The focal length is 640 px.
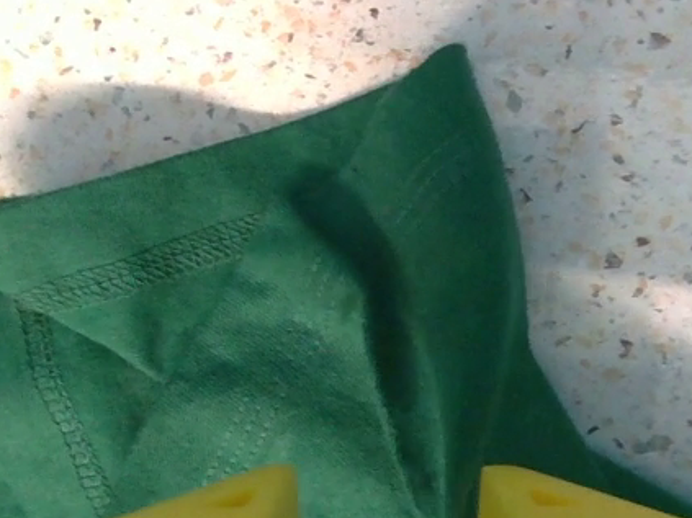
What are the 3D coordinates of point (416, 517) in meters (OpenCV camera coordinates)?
(0.014, 0.051, 0.126)

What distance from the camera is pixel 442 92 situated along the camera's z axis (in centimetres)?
12.1

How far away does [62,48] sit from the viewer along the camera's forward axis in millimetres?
149

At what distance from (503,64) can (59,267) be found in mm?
96

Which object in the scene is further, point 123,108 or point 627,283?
point 123,108

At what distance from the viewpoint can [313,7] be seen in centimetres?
13.2

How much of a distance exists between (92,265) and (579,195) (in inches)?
3.80

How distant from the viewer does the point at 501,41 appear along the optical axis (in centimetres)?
12.3

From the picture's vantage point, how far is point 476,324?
11.9 cm

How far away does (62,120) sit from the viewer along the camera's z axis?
151 millimetres

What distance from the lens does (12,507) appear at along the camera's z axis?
16.6 centimetres

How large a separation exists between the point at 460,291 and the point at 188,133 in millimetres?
70

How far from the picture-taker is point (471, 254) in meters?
0.120

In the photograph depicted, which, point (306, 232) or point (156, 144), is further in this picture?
point (156, 144)

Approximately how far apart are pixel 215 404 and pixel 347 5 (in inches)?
3.34

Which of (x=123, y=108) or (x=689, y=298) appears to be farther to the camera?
(x=123, y=108)

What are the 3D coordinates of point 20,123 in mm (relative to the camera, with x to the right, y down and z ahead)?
(-77, -32, 154)

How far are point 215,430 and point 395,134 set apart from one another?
0.069m

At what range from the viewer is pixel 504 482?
8.1 cm

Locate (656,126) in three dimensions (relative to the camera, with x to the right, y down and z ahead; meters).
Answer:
(0.058, -0.025, 0.117)
